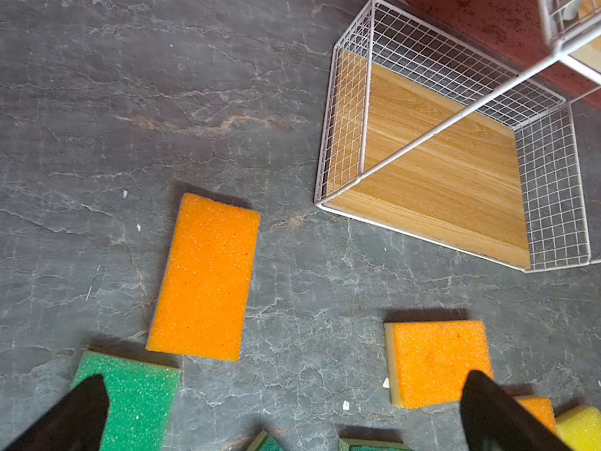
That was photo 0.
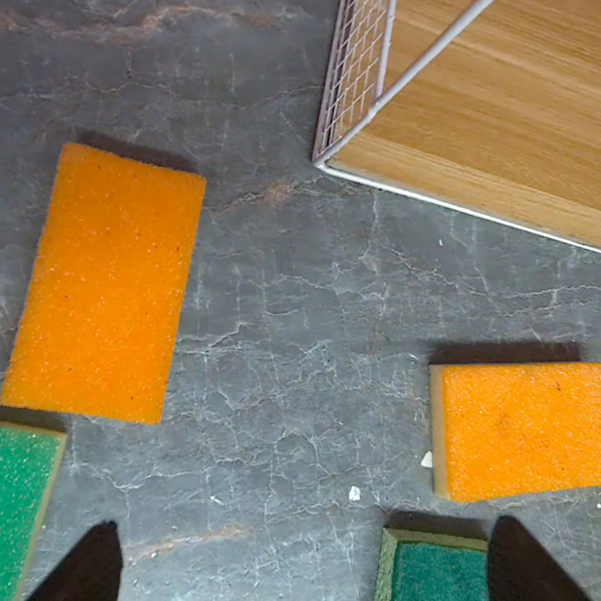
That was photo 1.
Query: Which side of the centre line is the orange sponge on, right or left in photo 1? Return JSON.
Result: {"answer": "left"}
